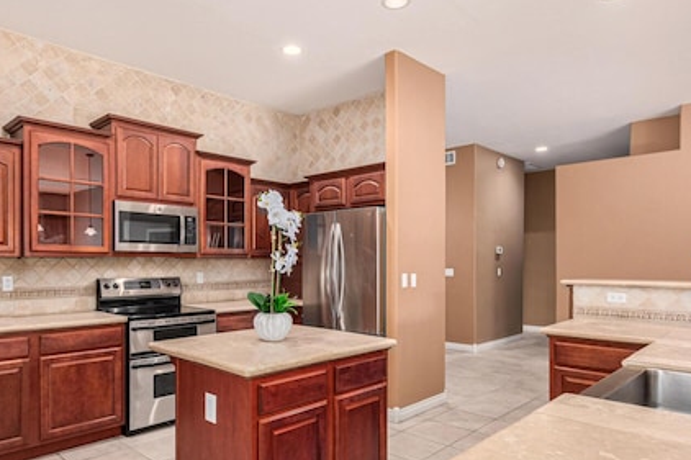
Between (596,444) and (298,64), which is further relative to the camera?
(298,64)

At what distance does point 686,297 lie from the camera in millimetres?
3065

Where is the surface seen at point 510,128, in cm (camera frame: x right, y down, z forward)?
(205, -126, 629)

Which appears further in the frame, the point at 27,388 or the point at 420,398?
the point at 420,398

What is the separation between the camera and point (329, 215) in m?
4.36

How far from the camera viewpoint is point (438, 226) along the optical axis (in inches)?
170

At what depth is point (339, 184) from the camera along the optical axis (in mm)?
4606

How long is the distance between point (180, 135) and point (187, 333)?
5.44 ft

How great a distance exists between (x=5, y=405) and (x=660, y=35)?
17.1 feet

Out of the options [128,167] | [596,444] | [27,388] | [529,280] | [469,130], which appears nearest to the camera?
[596,444]

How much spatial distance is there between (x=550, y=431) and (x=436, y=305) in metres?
3.12

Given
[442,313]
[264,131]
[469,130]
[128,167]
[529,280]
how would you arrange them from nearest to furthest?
[128,167] < [442,313] < [264,131] < [469,130] < [529,280]

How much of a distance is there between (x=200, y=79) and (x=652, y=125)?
5183mm

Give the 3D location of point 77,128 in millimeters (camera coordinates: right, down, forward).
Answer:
(-1950, -732, 3382)

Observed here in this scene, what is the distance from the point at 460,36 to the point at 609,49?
128cm

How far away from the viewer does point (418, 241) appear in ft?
13.4

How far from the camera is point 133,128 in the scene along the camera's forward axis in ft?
12.1

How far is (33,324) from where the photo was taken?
2.88 meters

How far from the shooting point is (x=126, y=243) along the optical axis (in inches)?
142

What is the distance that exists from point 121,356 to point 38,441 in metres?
0.73

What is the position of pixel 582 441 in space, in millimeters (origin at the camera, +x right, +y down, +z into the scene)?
(536, 484, 1093)

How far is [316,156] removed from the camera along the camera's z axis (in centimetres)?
541

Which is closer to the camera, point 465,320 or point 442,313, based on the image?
point 442,313
